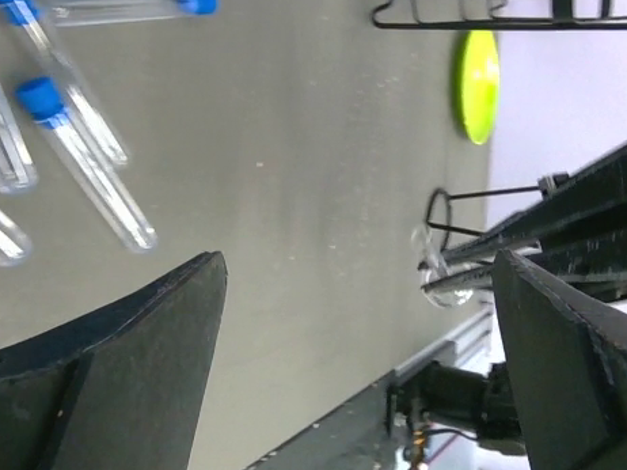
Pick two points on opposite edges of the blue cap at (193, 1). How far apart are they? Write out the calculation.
Real size ≈ 1.9 cm
Endpoints: (177, 1), (216, 1)
Apparent size = 216 − 177 = 39 px
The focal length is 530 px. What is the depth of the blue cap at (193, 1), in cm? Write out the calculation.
Distance = focal length × real size / apparent size = 530 × 1.9 / 39 = 25.8 cm
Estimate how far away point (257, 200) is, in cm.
32.2
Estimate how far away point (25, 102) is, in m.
0.192
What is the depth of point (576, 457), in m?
0.090
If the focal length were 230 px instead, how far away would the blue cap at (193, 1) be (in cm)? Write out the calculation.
Distance = focal length × real size / apparent size = 230 × 1.9 / 39 = 11.2 cm
